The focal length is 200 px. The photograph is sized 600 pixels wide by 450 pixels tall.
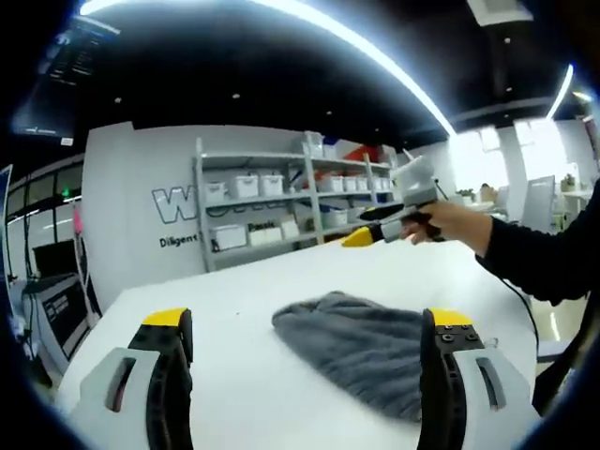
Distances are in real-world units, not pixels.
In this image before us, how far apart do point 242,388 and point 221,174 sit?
2.806 m

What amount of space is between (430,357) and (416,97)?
4154mm

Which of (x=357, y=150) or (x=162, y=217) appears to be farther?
(x=357, y=150)

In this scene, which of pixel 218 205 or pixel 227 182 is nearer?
pixel 218 205

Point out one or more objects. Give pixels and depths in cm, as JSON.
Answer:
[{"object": "white table", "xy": [234, 281], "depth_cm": 75.3}, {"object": "grey folded towel", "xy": [361, 352], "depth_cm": 21.8}]

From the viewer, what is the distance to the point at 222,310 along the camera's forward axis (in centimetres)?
47.1

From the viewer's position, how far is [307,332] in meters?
0.292

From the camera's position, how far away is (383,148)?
4.647 meters

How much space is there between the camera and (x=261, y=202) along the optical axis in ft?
9.840

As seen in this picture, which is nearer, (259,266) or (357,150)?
(259,266)

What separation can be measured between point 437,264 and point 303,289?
440 millimetres

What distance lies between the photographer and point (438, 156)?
186.30 inches

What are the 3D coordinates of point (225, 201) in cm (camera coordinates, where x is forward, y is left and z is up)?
(205.0, 84.8, 25.3)

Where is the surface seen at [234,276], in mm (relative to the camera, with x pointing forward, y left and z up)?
(840, 308, -233)

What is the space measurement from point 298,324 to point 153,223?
8.421ft

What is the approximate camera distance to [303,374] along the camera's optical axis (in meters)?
0.220

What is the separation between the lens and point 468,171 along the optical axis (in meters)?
3.924

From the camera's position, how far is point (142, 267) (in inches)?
73.30
